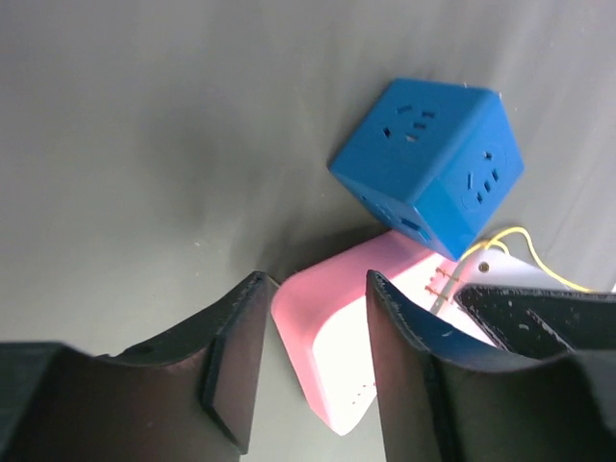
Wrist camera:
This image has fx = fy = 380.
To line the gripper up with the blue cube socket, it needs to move 5 cm to the right.
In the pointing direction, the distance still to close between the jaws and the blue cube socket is 4 cm.
